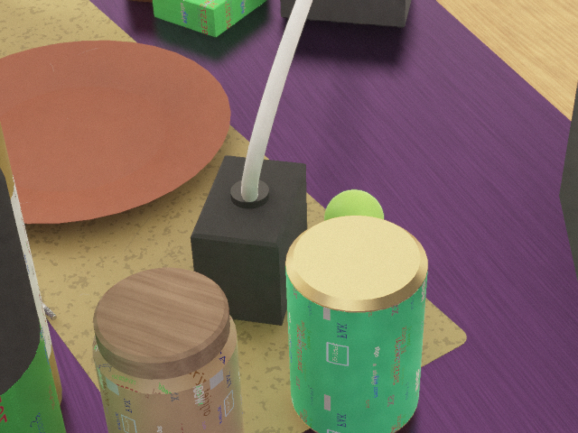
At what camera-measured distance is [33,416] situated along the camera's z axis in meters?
0.482

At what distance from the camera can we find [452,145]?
84.3 centimetres

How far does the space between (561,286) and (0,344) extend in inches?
15.77

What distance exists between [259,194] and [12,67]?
0.331 m

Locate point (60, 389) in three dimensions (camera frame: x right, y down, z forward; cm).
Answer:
(-13.4, 10.1, 65.6)

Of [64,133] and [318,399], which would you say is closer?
[318,399]

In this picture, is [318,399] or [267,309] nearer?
[318,399]

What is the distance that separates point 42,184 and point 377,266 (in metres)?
0.328

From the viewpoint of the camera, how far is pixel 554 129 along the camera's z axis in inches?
33.67

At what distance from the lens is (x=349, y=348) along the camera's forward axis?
22.65 inches

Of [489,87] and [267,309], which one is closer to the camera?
[267,309]

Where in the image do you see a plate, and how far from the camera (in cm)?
(106, 126), 86.6 cm

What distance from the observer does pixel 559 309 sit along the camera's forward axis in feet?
2.314

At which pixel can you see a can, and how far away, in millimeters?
[356, 325], 564 millimeters

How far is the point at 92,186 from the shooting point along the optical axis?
0.809 metres

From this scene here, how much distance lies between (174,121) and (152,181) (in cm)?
8.4

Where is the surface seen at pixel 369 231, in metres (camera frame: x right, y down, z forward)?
(0.043, 0.008, 0.599)

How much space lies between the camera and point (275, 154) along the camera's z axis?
0.840 metres

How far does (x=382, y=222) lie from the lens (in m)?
0.604
